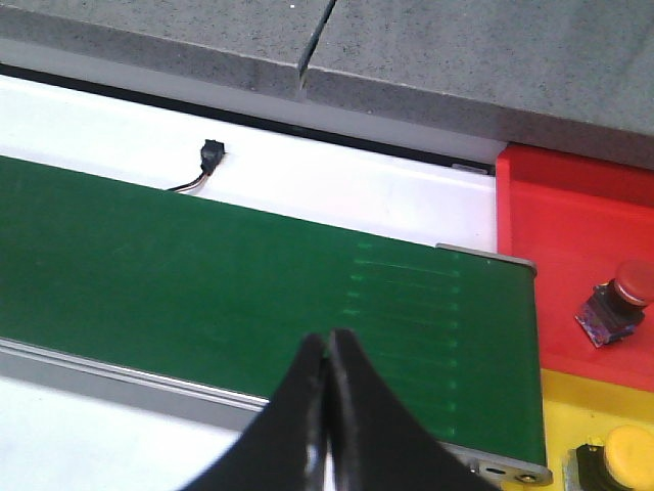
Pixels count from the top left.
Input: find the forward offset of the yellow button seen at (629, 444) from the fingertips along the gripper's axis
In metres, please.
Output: 0.145 m.
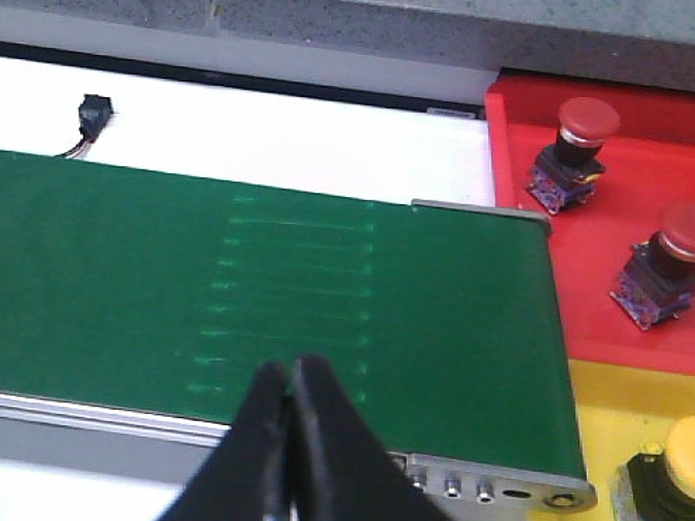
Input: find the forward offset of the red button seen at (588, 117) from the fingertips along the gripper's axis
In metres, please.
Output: 0.341 m.
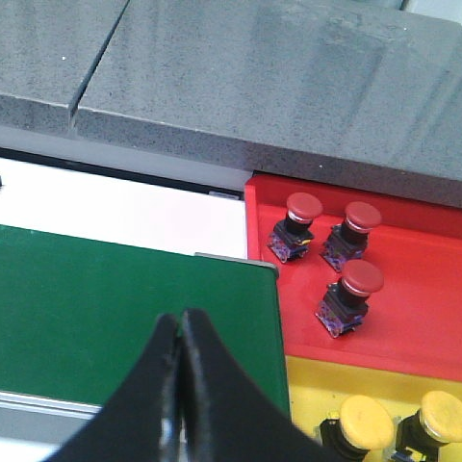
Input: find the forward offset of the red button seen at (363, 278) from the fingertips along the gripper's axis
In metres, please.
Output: 0.285 m.
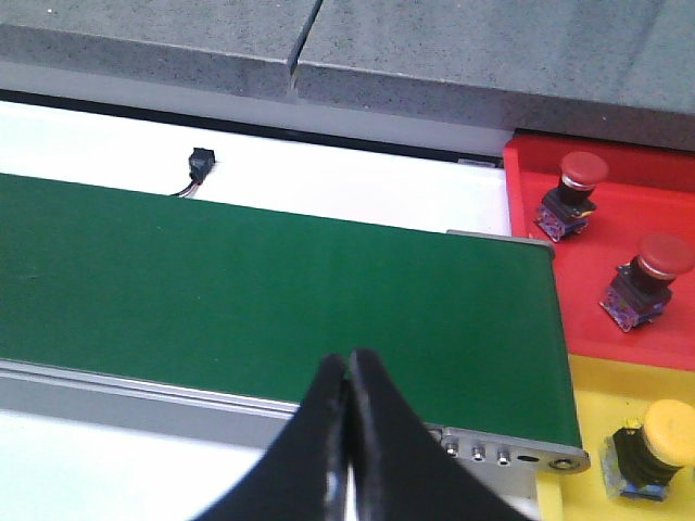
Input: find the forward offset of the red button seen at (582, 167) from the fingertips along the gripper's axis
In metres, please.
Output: 0.338 m.
